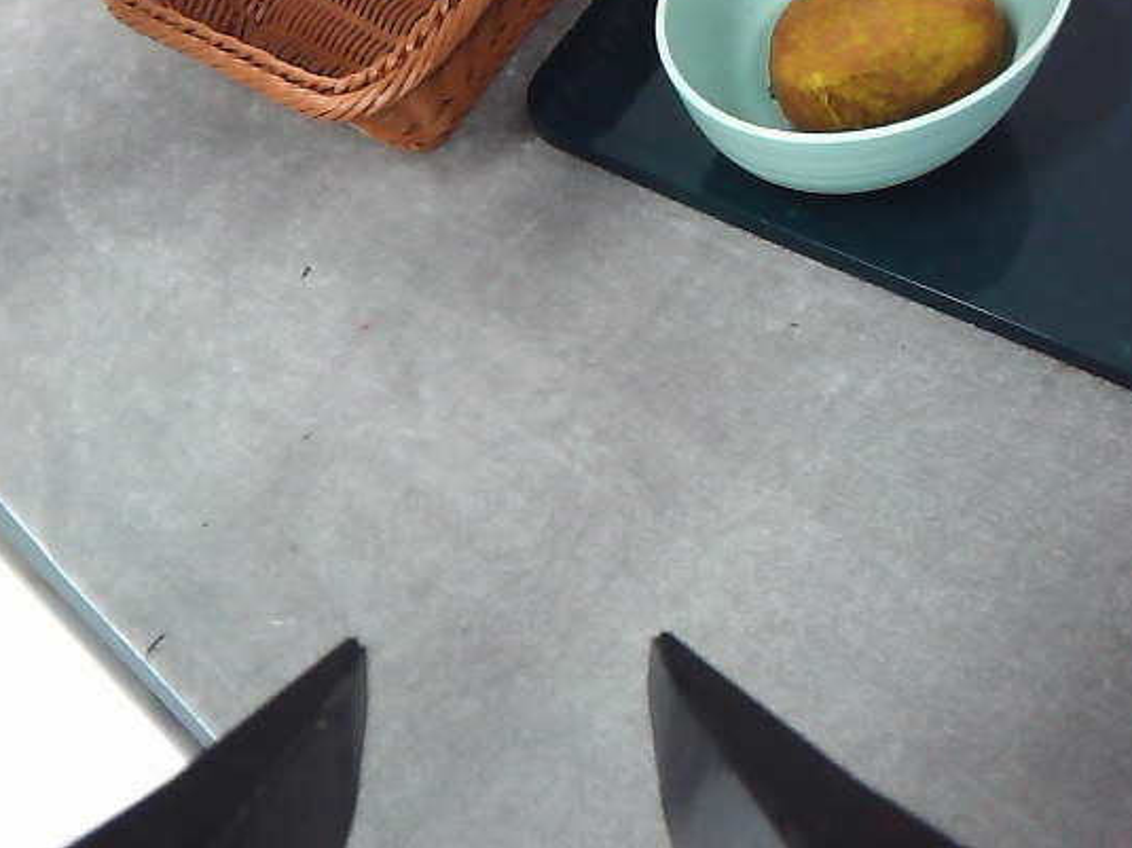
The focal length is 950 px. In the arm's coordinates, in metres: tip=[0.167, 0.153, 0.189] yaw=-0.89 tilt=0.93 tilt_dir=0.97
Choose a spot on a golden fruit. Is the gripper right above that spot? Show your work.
Golden fruit: at (887, 37)
Going straight down, the gripper lands at: (722, 828)
Offset right in the picture ≈ 0.081 m
Offset up in the picture ≈ 0.214 m
Picture right, in the arm's axes = (cos(yaw), sin(yaw)) = (cos(-0.89), sin(-0.89)) = (0.629, -0.777)
Picture up, in the arm's axes = (-sin(yaw), cos(yaw)) = (0.777, 0.629)
Move = offset right × picture right + offset up × picture up = 0.081 × (0.629, -0.777) + 0.214 × (0.777, 0.629) = (0.217, 0.072) m
Goal = tip + move = (0.167, 0.153) + (0.217, 0.072) = (0.384, 0.225) m
Length of the move = √(0.217² + 0.072²) = 0.229 m
Lined up (within 0.02 m)? 0.229 ≥ 0.02, so no
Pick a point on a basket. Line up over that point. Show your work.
Basket: at (341, 22)
Going straight down, the gripper lands at: (722, 828)
Offset right in the picture ≈ -0.133 m
Offset up in the picture ≈ 0.349 m
Picture right, in the arm's axes = (cos(yaw), sin(yaw)) = (cos(-0.89), sin(-0.89)) = (0.629, -0.777)
Picture up, in the arm's axes = (-sin(yaw), cos(yaw)) = (0.777, 0.629)
Move = offset right × picture right + offset up × picture up = -0.133 × (0.629, -0.777) + 0.349 × (0.777, 0.629) = (0.188, 0.323) m
Goal = tip + move = (0.167, 0.153) + (0.188, 0.323) = (0.355, 0.476) m
Length of the move = √(0.188² + 0.323²) = 0.374 m
Lined up before moving (within 0.02 m)? 0.374 ≥ 0.02, so no
